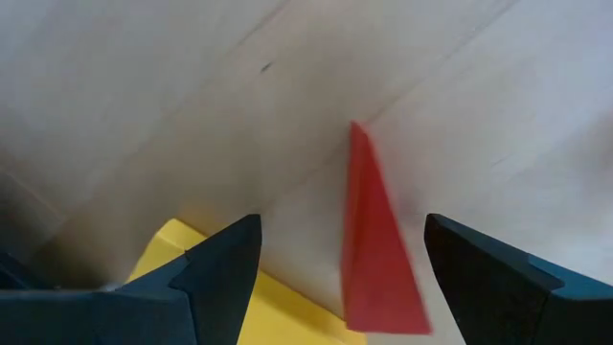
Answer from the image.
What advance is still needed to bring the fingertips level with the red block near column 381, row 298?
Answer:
It's 0.008 meters.
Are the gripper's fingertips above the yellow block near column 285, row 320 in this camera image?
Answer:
Yes.
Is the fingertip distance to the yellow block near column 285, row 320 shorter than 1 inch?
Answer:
No.
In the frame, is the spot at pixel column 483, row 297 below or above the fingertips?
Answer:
The spot at pixel column 483, row 297 appears below the fingertips in the frame.
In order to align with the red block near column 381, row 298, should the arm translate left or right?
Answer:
Right, as far as I can tell.
